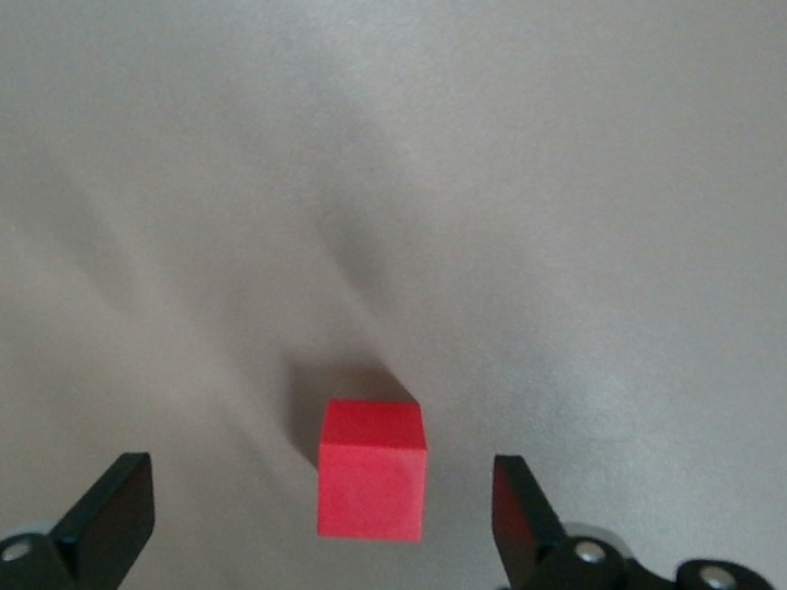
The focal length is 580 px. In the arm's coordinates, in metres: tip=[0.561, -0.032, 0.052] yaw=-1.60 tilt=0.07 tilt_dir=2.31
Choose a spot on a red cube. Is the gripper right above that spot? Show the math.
Red cube: pixel (372, 469)
Spot straight below the gripper: (326, 480)
Offset right in the picture ≈ 0.014 m
Offset up in the picture ≈ 0.003 m
Picture right, in the arm's axes = (cos(yaw), sin(yaw)) = (cos(-1.60), sin(-1.60)) = (-0.029, -1.000)
Picture up, in the arm's axes = (-sin(yaw), cos(yaw)) = (1.000, -0.029)
Move = offset right * picture right + offset up * picture up = 0.014 * (-0.029, -1.000) + 0.003 * (1.000, -0.029) = (0.003, -0.014) m
Goal = tip + move = (0.561, -0.032) + (0.003, -0.014) = (0.564, -0.046) m
Length of the move = sqrt(0.003^2 + (-0.014)^2) = 0.014 m
Lined up (within 0.02 m)? 0.014 < 0.02, so yes
